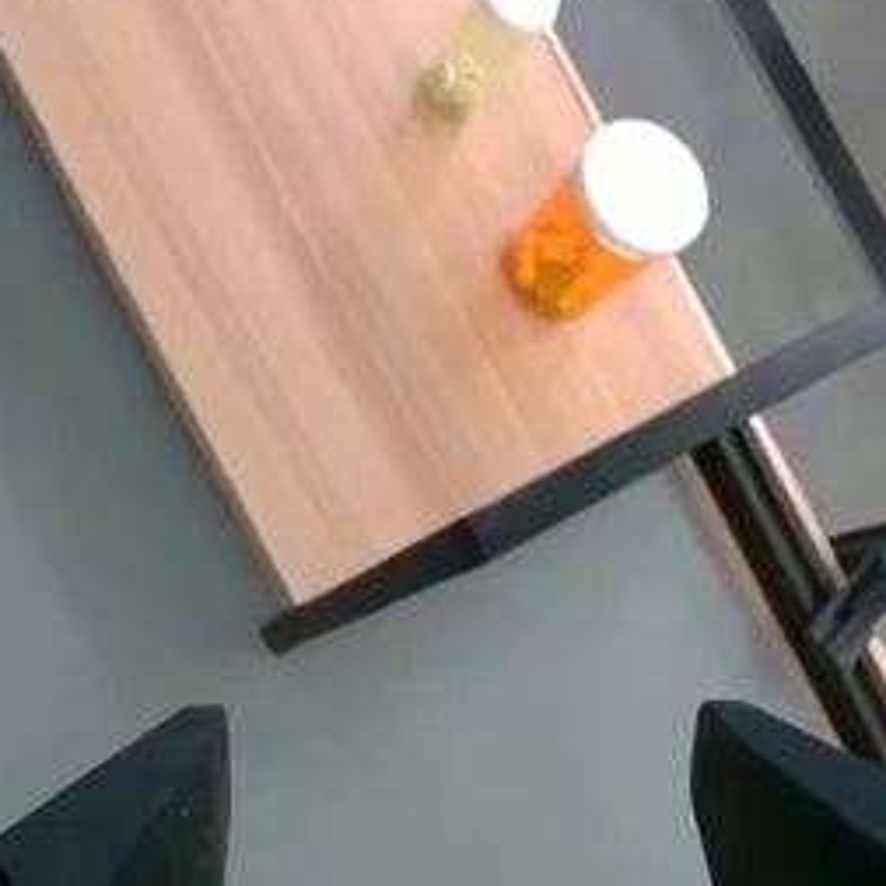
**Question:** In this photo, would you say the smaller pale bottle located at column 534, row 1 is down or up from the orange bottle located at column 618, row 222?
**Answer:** up

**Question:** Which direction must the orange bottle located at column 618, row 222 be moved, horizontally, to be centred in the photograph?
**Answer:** left

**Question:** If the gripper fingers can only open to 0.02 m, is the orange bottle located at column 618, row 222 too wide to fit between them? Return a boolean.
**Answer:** true

